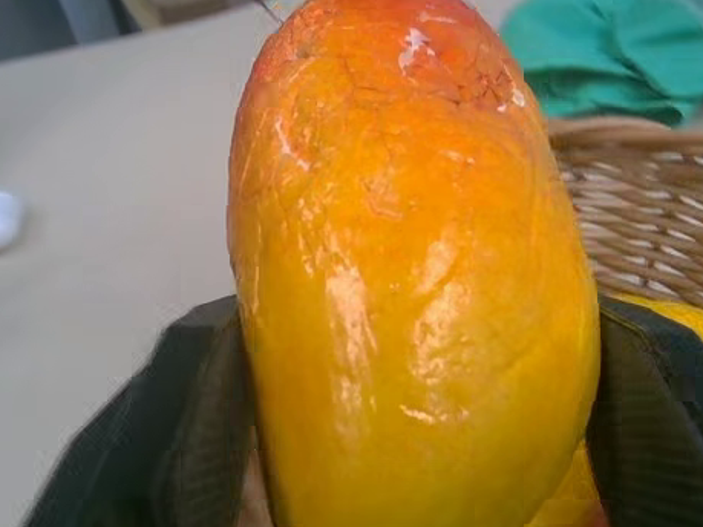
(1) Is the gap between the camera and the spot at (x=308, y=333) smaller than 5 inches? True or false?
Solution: True
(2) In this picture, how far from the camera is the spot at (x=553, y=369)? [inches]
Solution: 2.8 inches
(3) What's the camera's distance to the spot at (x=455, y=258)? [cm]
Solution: 6.7 centimeters
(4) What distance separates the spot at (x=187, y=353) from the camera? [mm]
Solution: 73 millimeters
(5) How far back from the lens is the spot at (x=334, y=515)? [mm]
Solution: 68 millimeters
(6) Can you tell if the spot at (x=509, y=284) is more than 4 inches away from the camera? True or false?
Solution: False
